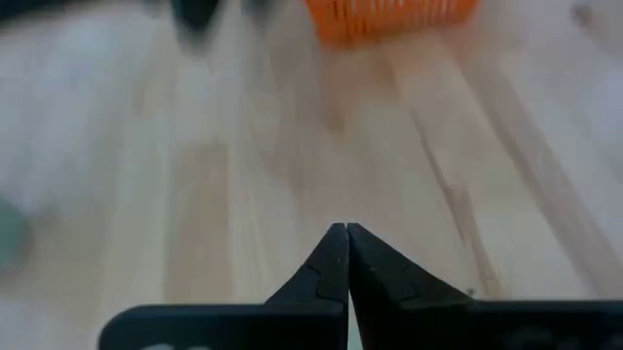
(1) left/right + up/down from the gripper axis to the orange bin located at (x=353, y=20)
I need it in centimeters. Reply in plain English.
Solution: It needs 2.1cm to the right and 8.8cm up.
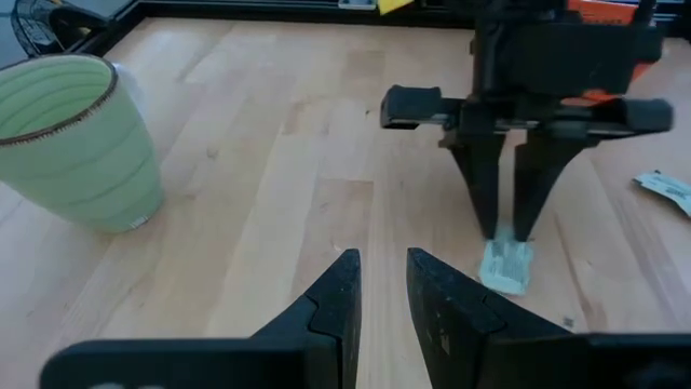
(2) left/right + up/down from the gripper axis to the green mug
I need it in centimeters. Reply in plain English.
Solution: It needs 16.1cm to the left and 1.0cm up.
